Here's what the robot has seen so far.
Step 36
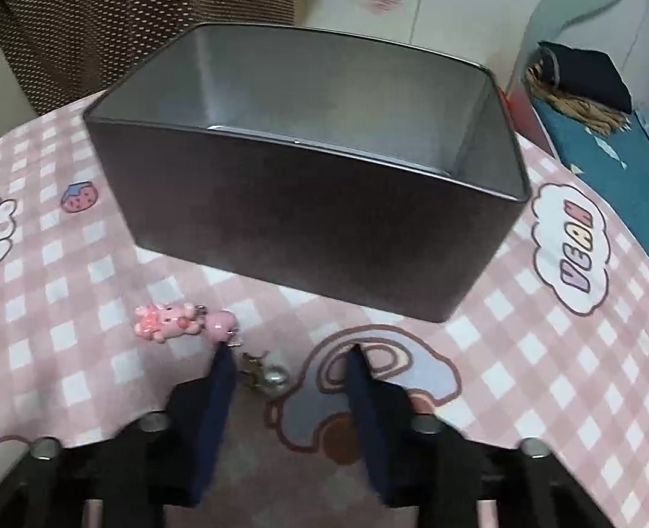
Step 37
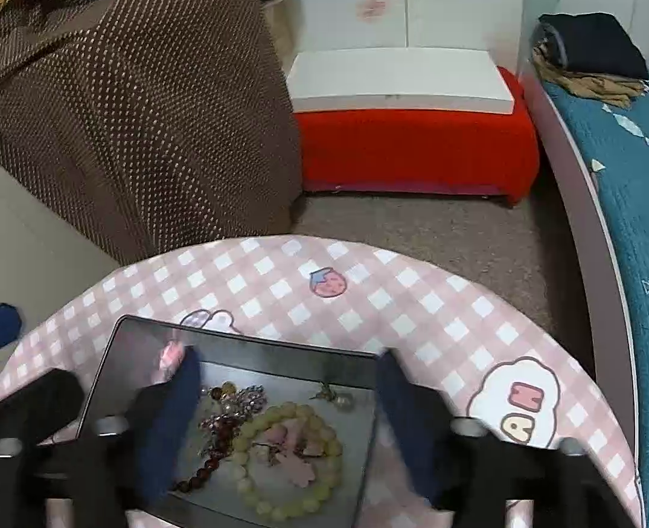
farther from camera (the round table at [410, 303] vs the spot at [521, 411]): the round table at [410, 303]
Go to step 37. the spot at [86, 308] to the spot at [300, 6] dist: 1082 mm
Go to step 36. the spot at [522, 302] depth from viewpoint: 151 mm
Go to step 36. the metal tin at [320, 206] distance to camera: 106 mm
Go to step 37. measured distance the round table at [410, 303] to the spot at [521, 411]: 100 mm
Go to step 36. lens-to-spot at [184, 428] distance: 76 mm
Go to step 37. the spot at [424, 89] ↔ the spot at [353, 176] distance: 335 mm
